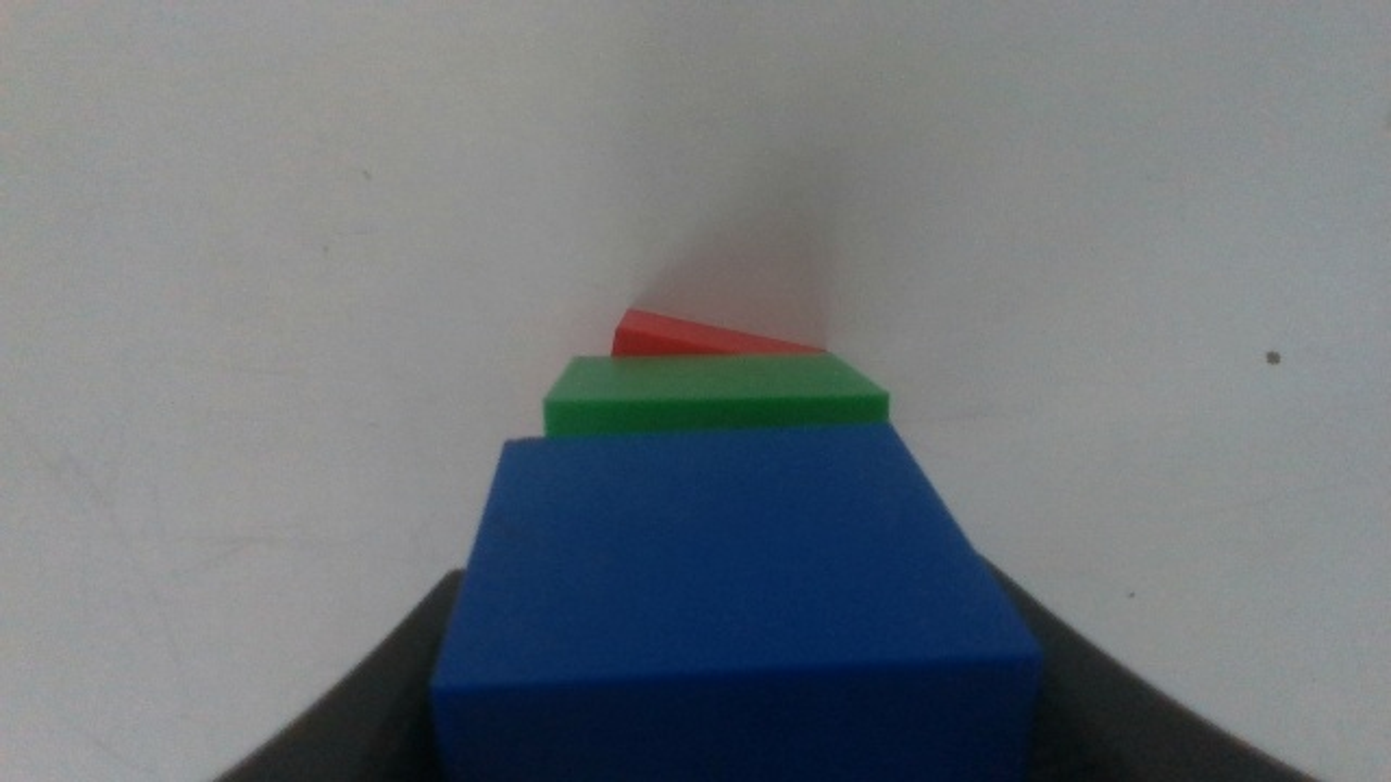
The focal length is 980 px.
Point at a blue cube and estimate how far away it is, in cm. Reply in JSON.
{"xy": [729, 587], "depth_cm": 11.8}
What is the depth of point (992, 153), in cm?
23.2
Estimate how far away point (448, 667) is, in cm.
9.4
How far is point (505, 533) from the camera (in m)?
0.13
